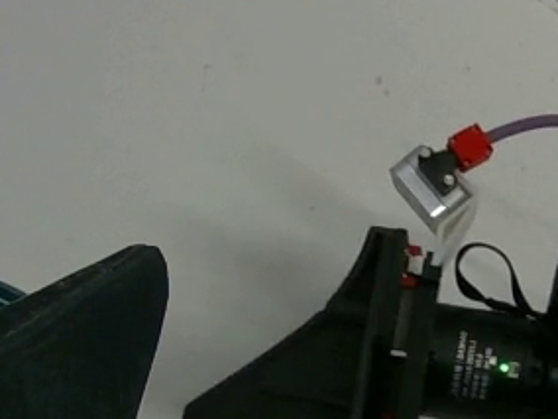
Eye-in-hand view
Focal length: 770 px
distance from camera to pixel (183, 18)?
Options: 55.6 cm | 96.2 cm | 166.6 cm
55.6 cm
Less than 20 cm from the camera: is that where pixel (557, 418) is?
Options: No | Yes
No
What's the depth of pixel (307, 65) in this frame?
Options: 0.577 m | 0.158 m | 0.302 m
0.577 m
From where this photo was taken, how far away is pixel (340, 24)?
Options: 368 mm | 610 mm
610 mm
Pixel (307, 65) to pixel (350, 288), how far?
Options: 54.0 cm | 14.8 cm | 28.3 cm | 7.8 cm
28.3 cm
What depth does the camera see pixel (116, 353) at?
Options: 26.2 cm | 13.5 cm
13.5 cm
